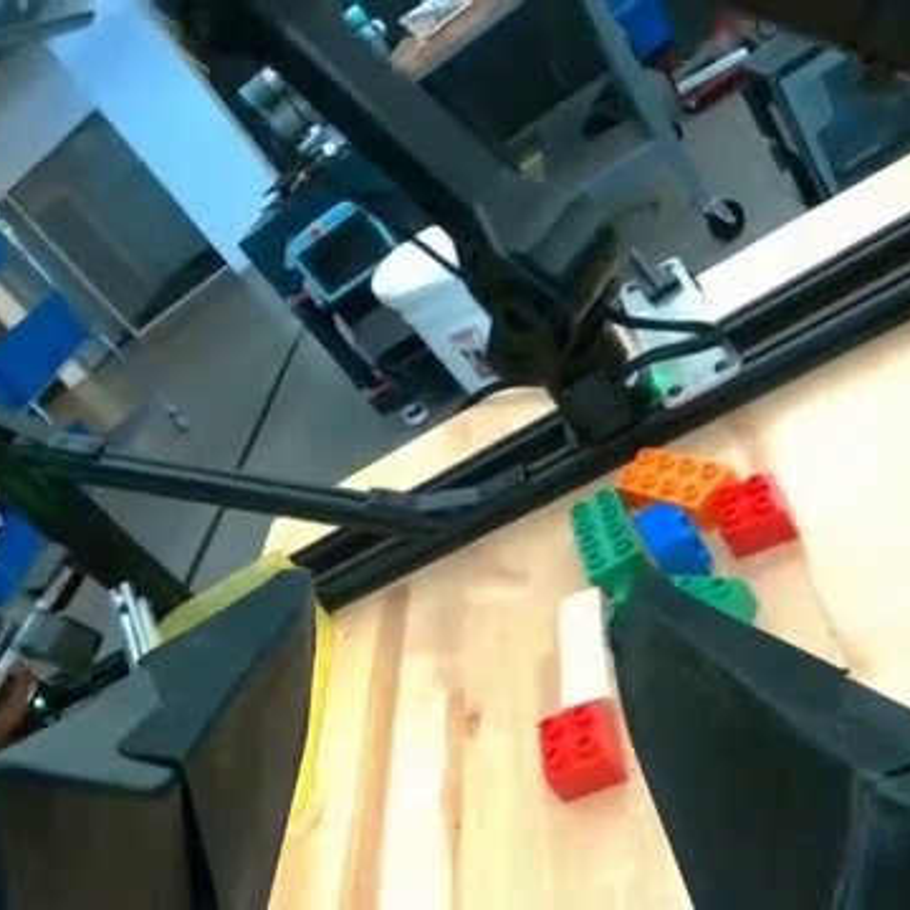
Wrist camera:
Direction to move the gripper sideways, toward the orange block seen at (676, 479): right.
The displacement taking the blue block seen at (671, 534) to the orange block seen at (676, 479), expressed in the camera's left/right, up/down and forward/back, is 0.6 inches right, 1.1 inches up and 1.5 inches forward.
